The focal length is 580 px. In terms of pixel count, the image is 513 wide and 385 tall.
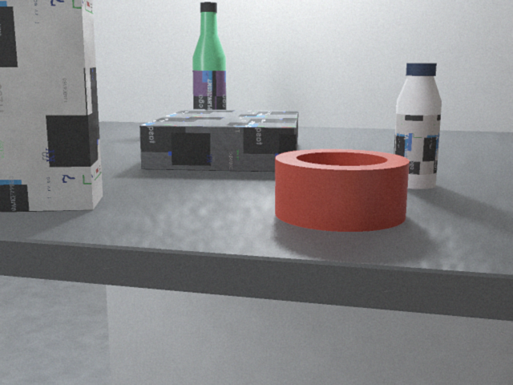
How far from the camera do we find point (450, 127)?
115.5 cm

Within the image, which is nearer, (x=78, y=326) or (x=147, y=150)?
(x=147, y=150)

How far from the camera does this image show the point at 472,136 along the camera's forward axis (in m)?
1.056

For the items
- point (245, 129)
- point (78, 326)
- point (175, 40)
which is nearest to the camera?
point (245, 129)

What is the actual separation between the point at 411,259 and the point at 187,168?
37.7 cm

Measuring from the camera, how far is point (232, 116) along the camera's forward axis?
0.821 m

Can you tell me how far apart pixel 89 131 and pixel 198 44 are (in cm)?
57.1

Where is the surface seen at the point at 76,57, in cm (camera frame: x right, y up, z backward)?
(-14.7, 11.1, -47.8)

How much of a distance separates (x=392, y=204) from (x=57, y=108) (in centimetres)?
28.4

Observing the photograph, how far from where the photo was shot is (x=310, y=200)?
0.449m

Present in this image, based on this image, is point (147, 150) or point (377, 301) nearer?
point (377, 301)

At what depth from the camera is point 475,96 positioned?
1134 millimetres

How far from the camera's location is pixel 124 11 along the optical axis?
1248 mm

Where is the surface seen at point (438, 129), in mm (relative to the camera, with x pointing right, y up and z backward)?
(187, 65, -599)

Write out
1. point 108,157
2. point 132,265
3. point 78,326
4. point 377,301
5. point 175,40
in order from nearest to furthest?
point 377,301, point 132,265, point 108,157, point 175,40, point 78,326

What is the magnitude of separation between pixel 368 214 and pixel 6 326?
1.819 m

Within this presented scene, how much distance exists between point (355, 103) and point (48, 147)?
2.631 feet

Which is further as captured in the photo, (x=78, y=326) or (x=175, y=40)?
(x=78, y=326)

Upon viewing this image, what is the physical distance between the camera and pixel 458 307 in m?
0.364

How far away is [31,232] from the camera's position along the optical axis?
0.441 meters

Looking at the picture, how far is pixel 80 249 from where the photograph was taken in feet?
1.357

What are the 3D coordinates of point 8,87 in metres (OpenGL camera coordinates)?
(-0.203, 0.086, -0.478)

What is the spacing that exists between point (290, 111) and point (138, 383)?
864mm
